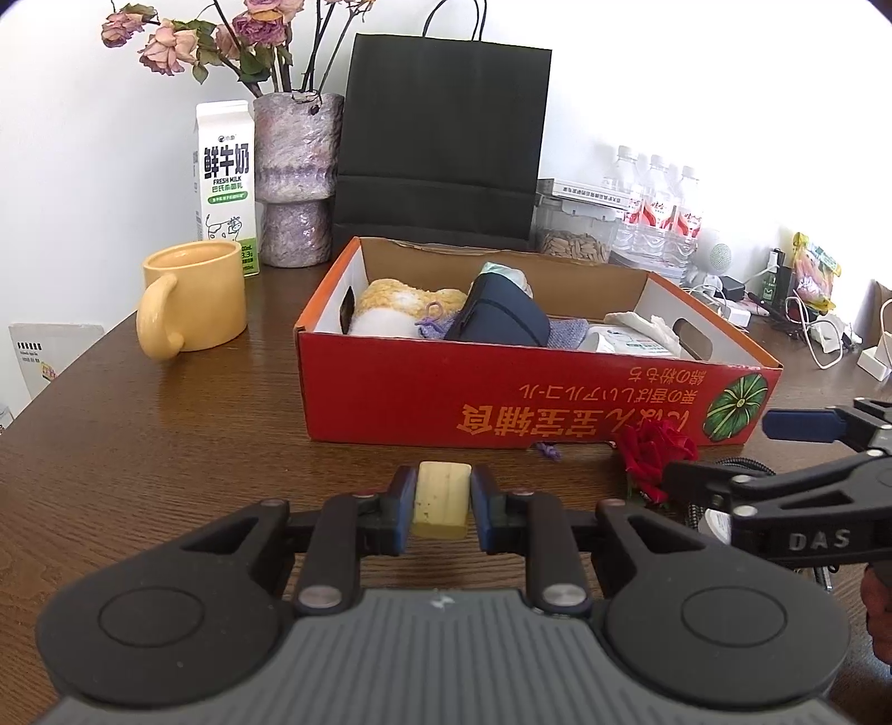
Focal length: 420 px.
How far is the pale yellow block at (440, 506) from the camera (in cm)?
14.2
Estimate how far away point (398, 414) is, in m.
0.225
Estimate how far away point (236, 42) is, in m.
0.358
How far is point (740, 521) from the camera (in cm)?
9.9
